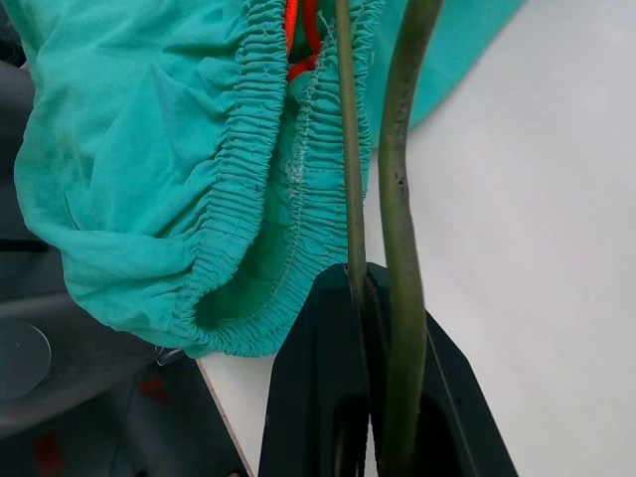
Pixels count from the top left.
Q: Tell me the distance from the viewpoint to point (151, 133). [mm]
A: 137 mm.
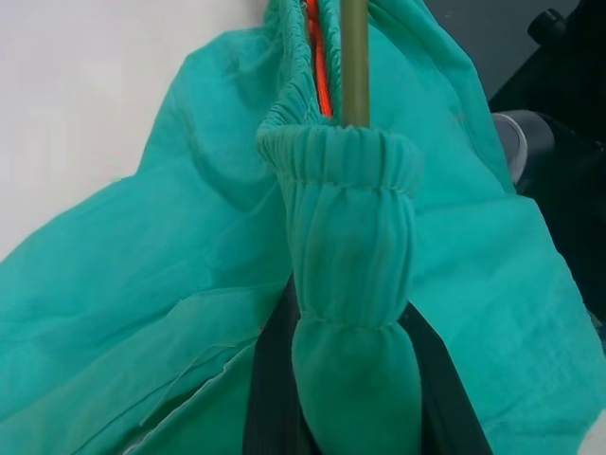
Q: Tell me the distance from the viewpoint to the gathered waistband @ (346, 246). [mm]
A: 55 mm.
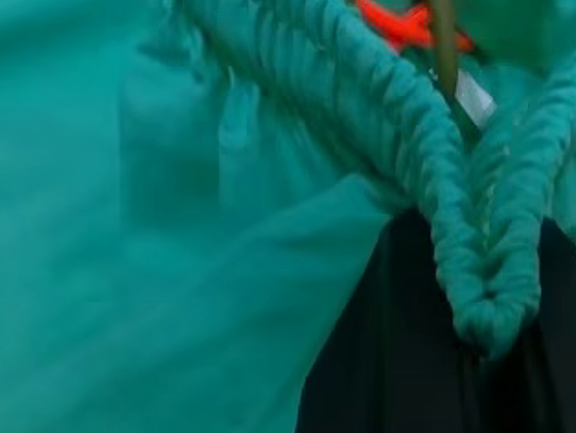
Q: Tell me the distance from the viewpoint to point (433, 325). [mm]
A: 65 mm.
